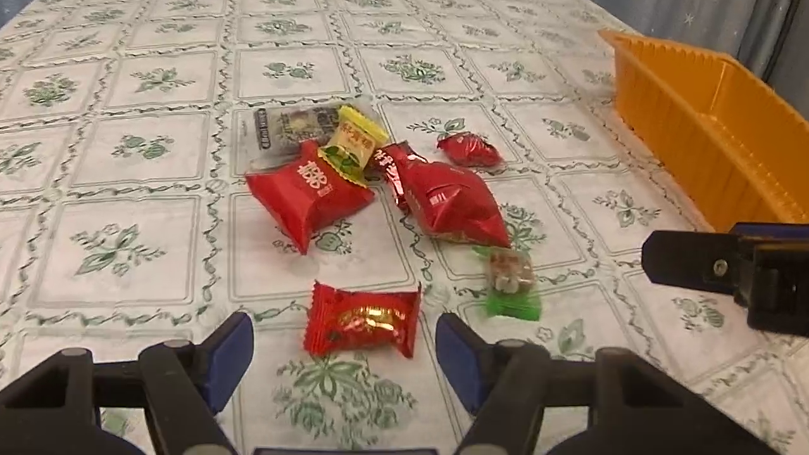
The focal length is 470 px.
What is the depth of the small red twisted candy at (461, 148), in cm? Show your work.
True size ≈ 4.2 cm
Opposite edges: (436, 143), (503, 157)
Size in the image = √((503 - 436)² + (157 - 143)²) = 68 px
Distance = focal length · true size / size in the image = 470 · 4.2 / 68 = 29.0 cm
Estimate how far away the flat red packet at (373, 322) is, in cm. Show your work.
True size ≈ 4.4 cm
Opposite edges: (308, 318), (416, 326)
Size in the image = √((416 - 308)² + (326 - 318)²) = 108 px
Distance = focal length · true size / size in the image = 470 · 4.4 / 108 = 19.1 cm
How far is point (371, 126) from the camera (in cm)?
26.5
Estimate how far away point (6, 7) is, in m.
0.647
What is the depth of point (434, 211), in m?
0.206
